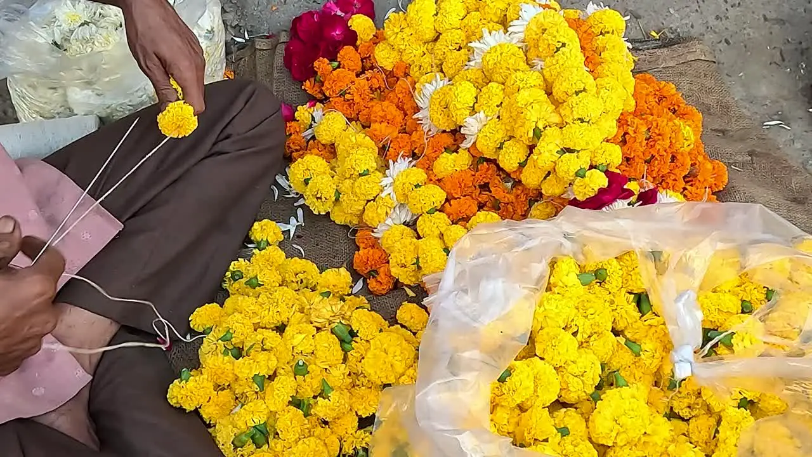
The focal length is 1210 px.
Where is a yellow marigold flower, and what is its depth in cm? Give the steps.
Pixel: (620, 417)
Opposite edges: (594, 441), (641, 398)
Span in the image = sqrt((641 - 594)^2 + (441 - 398)^2) = 64 px
Actual span ≈ 6.7 cm
Depth = focal length * actual span / span in the image = 1210 * 6.7 / 64 = 126.7 cm
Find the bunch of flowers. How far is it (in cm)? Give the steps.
Pixel: (294, 357)
Opposite edges: (170, 386), (420, 332)
Span in the image = sqrt((420 - 170)^2 + (386 - 332)^2) = 256 px
Actual span ≈ 29.6 cm
Depth = focal length * actual span / span in the image = 1210 * 29.6 / 256 = 139.9 cm
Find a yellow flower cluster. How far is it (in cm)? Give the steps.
Pixel: (632, 364)
Opposite edges: (493, 400), (807, 312)
Span in the image = sqrt((807 - 493)^2 + (400 - 312)^2) = 326 px
Actual span ≈ 35.8 cm
Depth = focal length * actual span / span in the image = 1210 * 35.8 / 326 = 132.9 cm
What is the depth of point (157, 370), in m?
1.425
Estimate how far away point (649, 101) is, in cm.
160.1
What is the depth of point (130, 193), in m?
1.465
